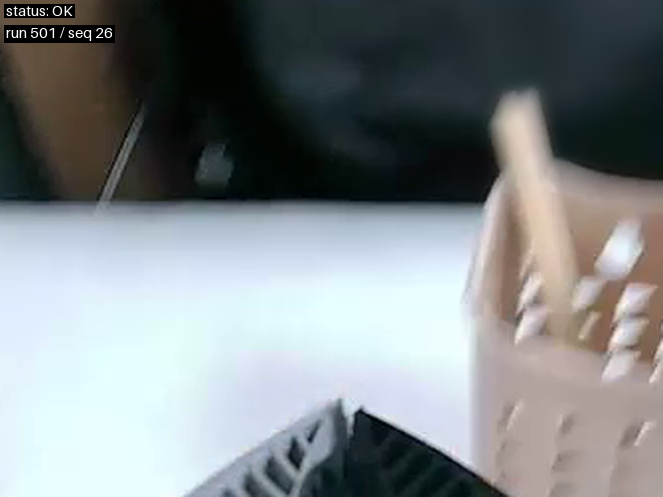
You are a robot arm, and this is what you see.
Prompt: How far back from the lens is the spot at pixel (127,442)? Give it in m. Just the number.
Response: 0.365

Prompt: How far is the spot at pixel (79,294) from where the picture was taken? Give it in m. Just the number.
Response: 0.428

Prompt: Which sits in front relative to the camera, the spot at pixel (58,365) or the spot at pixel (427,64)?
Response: spot at pixel (58,365)

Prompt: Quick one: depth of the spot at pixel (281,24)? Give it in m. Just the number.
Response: 0.558

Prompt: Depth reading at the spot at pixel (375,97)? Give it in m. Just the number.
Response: 0.595

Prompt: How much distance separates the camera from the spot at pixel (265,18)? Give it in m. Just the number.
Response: 0.559

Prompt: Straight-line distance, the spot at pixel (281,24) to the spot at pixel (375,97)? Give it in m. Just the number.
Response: 0.081

